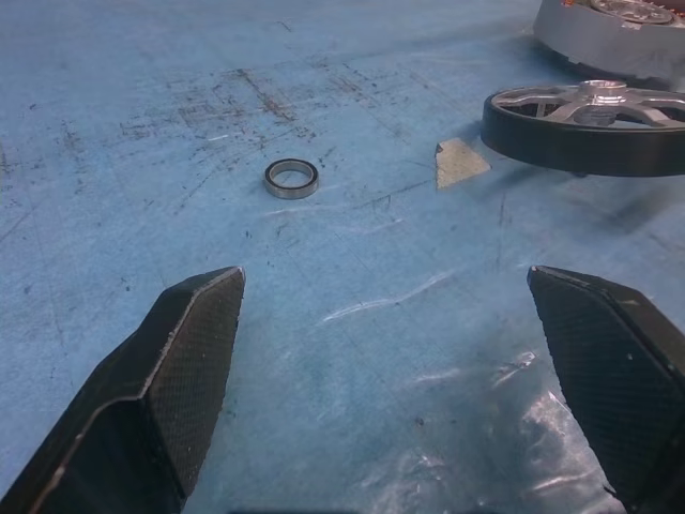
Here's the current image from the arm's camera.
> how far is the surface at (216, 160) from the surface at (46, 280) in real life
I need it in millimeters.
I'd say 74 millimeters.
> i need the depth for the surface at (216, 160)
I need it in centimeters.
Estimated at 16.9 centimeters.
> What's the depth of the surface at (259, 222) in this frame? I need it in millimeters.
That's 147 millimeters.
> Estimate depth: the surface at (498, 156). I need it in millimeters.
That's 182 millimeters.
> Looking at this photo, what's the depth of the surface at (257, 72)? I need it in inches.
That's 8.9 inches.
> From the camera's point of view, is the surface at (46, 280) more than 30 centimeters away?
no
